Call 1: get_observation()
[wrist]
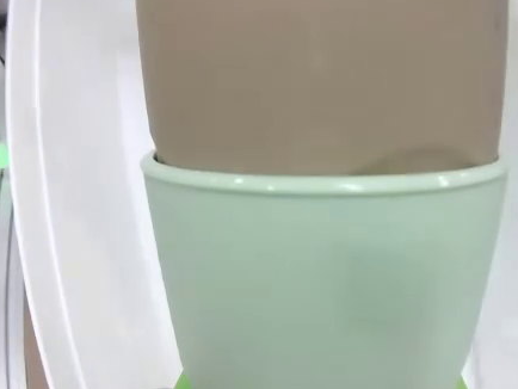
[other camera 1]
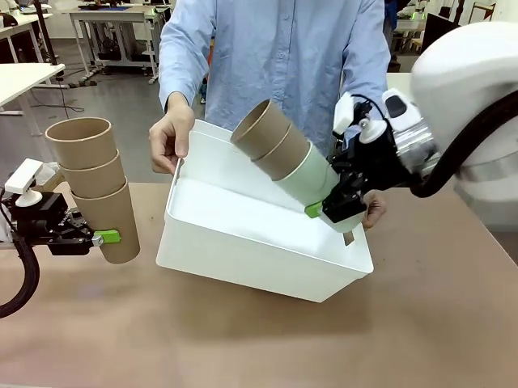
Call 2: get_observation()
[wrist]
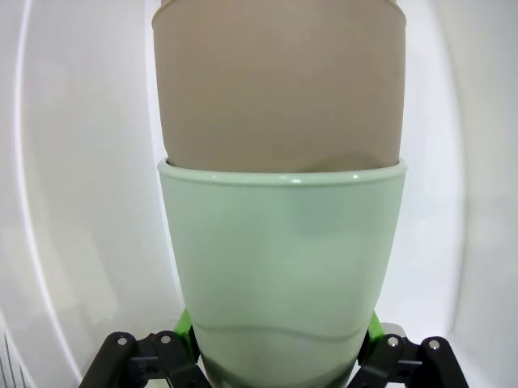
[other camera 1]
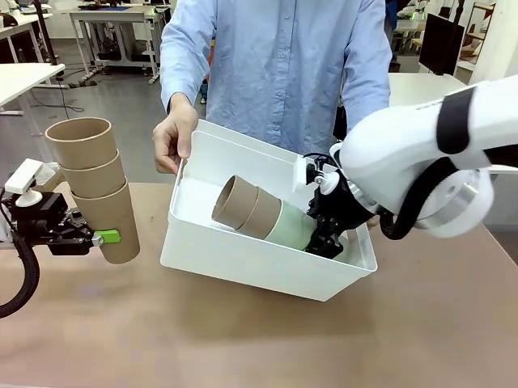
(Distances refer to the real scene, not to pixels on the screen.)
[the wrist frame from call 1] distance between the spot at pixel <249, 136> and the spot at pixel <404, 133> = 22 millimeters
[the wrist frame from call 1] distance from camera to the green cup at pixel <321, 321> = 65 millimeters
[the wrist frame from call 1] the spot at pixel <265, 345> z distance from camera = 69 millimeters
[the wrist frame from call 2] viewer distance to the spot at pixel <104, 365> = 72 millimeters
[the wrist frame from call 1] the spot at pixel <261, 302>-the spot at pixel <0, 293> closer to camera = The spot at pixel <261, 302>
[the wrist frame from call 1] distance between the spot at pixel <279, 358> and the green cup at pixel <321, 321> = 11 millimeters
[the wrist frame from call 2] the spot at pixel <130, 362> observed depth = 80 millimeters
